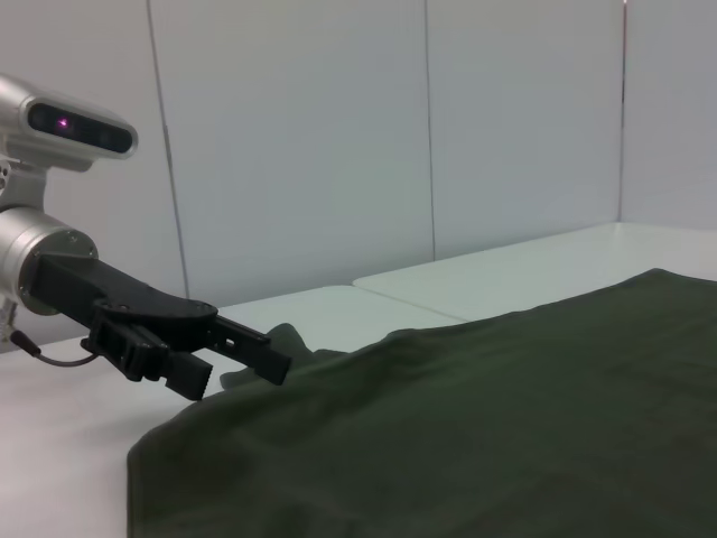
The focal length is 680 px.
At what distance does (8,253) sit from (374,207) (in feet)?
2.044

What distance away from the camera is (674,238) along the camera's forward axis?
3.655ft

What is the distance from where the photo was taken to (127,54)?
2.702 feet

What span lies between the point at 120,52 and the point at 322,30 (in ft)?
0.887

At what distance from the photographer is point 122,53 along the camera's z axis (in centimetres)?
82.1

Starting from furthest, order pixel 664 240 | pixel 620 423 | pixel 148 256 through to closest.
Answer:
pixel 664 240 → pixel 148 256 → pixel 620 423

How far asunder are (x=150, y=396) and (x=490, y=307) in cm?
38.9

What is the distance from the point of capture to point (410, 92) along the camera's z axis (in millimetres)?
1024

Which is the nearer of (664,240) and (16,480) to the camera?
(16,480)

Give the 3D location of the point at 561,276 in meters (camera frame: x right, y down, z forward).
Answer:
(0.264, 0.008, 0.917)

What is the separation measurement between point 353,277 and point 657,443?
63.3cm

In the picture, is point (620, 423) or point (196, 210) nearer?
point (620, 423)

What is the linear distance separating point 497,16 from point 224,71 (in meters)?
0.458

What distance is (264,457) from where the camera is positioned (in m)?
0.451

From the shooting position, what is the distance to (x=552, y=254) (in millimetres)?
1051

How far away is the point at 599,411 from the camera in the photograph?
1.631ft

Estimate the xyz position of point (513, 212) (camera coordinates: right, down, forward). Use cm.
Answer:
(25.5, -10.0, 117.0)

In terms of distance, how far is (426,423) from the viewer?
1.606ft

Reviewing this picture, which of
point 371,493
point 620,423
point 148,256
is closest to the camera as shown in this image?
point 371,493

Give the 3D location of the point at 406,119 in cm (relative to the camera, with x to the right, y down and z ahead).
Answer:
(6.1, -22.9, 103.0)

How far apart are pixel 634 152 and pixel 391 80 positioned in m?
0.508

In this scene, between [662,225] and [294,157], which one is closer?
[294,157]

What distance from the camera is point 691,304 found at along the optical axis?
0.741 meters
